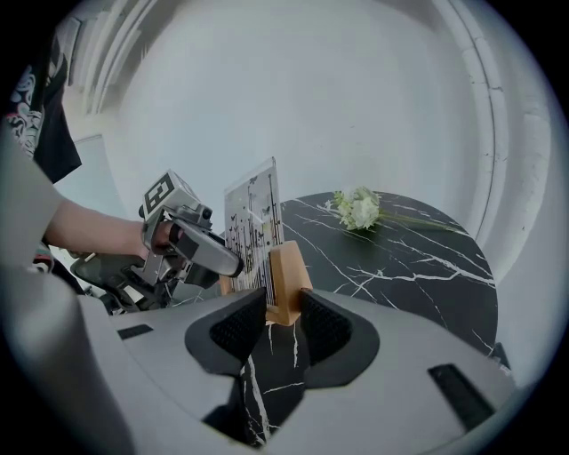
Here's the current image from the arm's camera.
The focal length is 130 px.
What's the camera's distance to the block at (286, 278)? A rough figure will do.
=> about 97 mm
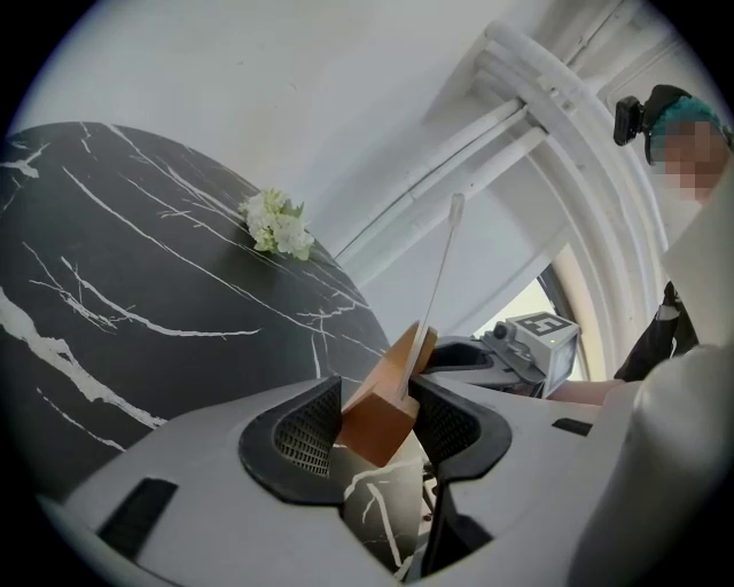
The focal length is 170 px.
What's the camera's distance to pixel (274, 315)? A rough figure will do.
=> about 198 mm
